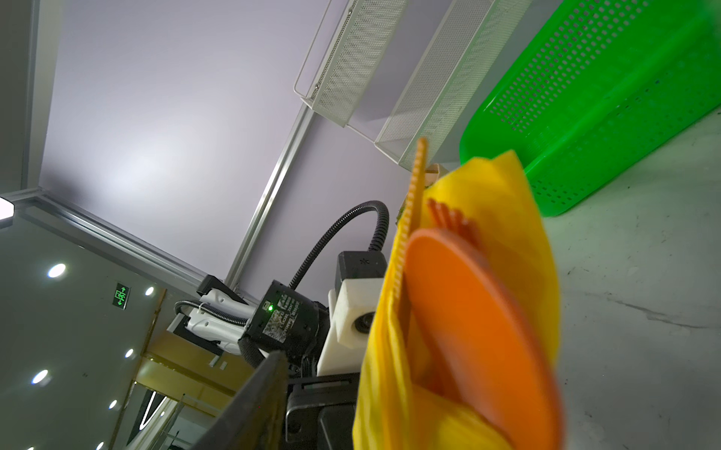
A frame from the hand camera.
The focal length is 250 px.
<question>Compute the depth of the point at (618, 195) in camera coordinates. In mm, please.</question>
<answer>266</answer>
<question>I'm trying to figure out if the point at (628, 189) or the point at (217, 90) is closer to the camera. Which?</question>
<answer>point at (628, 189)</answer>
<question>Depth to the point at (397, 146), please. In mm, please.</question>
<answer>554</answer>
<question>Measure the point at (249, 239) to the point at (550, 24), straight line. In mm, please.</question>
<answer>706</answer>
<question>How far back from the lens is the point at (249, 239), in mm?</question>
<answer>652</answer>
